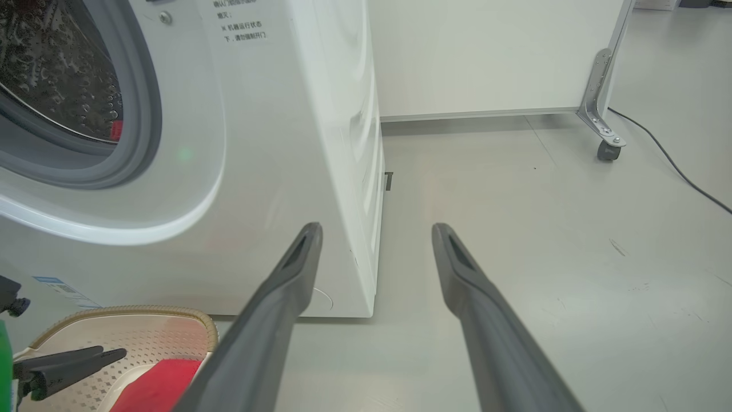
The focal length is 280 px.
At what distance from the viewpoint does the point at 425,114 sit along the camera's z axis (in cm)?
81.3

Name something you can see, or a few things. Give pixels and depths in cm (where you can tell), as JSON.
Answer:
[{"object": "castor", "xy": [605, 150], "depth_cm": 66.9}, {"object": "black cable", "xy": [679, 171]}]

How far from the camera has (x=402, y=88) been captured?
0.771 m

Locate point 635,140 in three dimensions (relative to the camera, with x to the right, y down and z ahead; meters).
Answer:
(0.746, -0.236, 0.730)

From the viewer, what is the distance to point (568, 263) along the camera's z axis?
493 millimetres

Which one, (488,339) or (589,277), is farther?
(589,277)

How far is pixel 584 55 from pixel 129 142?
3.075 feet

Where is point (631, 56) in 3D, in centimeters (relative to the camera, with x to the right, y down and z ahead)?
(121.2, -76.9, 118.9)

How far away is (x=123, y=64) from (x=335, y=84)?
0.568 ft

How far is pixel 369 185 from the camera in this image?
476 millimetres

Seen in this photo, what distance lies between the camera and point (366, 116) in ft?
1.577

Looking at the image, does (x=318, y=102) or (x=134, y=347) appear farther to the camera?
(x=134, y=347)

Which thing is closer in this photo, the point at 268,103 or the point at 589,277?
the point at 268,103

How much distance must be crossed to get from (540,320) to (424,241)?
0.802 feet

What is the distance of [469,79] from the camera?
735mm

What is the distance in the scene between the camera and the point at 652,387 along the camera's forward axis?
13.30 inches

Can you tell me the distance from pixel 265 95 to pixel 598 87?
897 mm

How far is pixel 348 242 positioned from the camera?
32.2 cm
